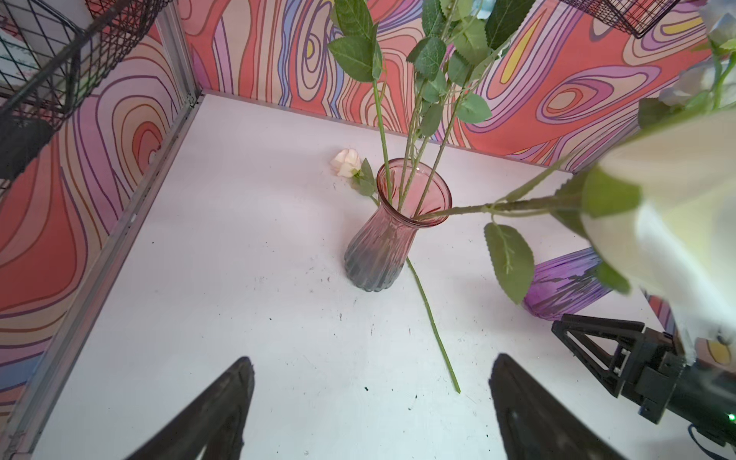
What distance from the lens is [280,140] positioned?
591 millimetres

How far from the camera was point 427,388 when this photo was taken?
0.406 meters

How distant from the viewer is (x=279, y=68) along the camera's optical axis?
606 mm

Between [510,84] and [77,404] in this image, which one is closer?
[77,404]

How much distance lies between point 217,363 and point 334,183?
364mm

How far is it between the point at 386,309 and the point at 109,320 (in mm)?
394

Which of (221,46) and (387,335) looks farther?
(221,46)

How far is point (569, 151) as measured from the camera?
83.4 centimetres

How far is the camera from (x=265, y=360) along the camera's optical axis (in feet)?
1.207

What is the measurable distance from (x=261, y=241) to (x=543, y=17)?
726 millimetres

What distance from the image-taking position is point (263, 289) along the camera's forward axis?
0.415 m

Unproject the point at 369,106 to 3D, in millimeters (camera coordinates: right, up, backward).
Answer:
(-3, 299, -688)

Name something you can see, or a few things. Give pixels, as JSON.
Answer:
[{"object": "pink-to-grey glass vase", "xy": [392, 227]}]

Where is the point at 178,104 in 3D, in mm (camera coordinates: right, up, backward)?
(-453, 268, -605)

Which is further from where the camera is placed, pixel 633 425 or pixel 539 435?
pixel 633 425

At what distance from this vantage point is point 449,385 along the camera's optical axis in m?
0.417

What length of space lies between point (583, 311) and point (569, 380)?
0.164m

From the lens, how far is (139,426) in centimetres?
30.2
